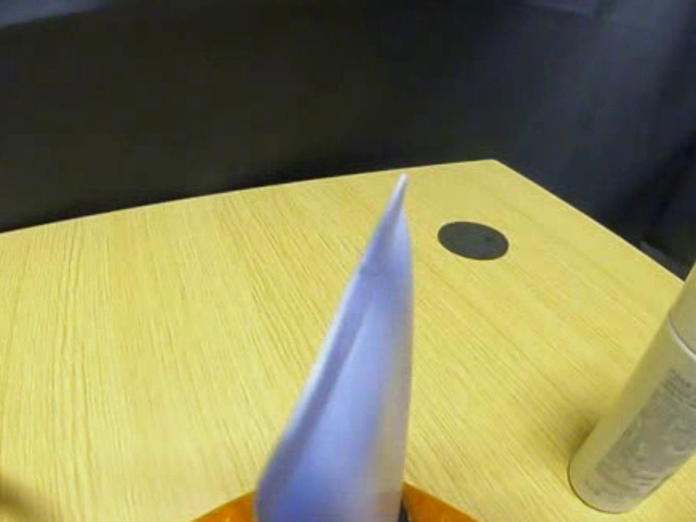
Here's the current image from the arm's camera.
<question>Depth comparison between the white squeeze tube at (342, 449) and the spot at (320, 139): which is farther?</question>
<answer>The spot at (320, 139)</answer>
<question>Depth comparison between the spot at (63, 385) and the spot at (21, 221): which is farther?</question>
<answer>The spot at (21, 221)</answer>
<question>Depth comparison between the spot at (621, 466) and the spot at (521, 439): which is farther?</question>
<answer>The spot at (521, 439)</answer>
<question>Depth comparison between the spot at (318, 482) and the spot at (427, 409): which is farther?</question>
<answer>The spot at (427, 409)</answer>
<question>how far is the spot at (63, 385) from the white squeeze tube at (342, 449) in real life</question>
<answer>20.6 centimeters</answer>
